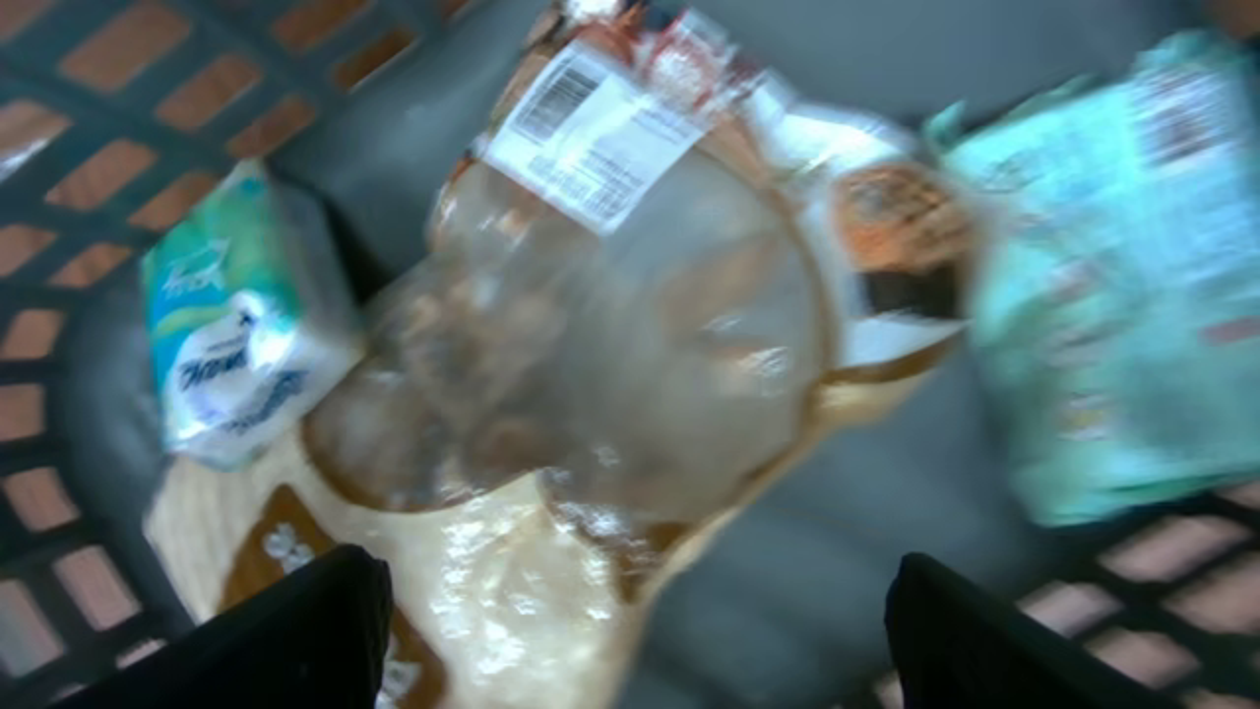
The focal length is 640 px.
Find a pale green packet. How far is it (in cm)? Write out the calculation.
Position in the image: (1117, 296)
Edge pixels: (1088, 93), (1171, 496)
Size in the image = √((1171 - 1088)² + (496 - 93)²) = 411 px
Real size ≈ 10.6 cm
Distance = focal length · real size / size in the image = 640 · 10.6 / 411 = 16.5 cm
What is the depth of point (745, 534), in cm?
20.2
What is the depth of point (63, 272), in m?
0.180
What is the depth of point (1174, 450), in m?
0.155
